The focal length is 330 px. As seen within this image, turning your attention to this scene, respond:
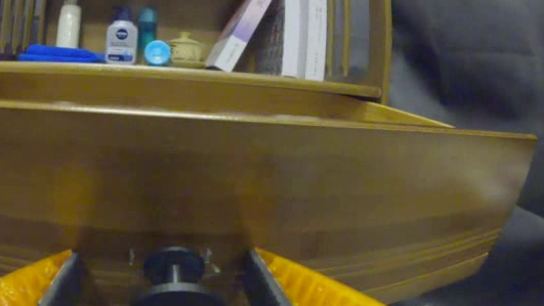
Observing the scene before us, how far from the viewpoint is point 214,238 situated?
0.135m

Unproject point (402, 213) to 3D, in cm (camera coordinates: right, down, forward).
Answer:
(7.3, 3.8, 16.7)

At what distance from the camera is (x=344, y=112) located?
401mm

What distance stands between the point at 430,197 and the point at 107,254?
0.556 ft

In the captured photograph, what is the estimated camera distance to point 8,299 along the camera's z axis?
0.235 feet

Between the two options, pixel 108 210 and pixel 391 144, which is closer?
pixel 108 210

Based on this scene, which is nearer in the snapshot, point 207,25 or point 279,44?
point 279,44

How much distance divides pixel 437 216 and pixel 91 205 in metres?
0.189

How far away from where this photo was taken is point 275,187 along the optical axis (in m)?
0.134

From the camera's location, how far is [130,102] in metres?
0.318

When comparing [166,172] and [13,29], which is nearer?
[166,172]

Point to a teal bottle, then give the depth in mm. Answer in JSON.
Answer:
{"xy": [148, 27], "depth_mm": 570}

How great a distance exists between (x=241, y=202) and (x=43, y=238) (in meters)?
0.086

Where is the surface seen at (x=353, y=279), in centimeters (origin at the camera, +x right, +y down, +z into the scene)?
(5.3, 8.4, 17.6)

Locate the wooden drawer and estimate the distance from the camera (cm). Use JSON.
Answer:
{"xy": [161, 182], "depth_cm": 11.8}

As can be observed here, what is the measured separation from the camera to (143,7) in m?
0.581

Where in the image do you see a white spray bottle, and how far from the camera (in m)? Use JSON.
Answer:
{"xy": [71, 16], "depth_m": 0.491}

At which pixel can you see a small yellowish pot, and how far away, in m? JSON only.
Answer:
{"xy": [186, 49], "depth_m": 0.564}

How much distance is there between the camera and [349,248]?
0.536 feet

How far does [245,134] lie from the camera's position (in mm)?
121

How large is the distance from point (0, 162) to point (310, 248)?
14.3 cm
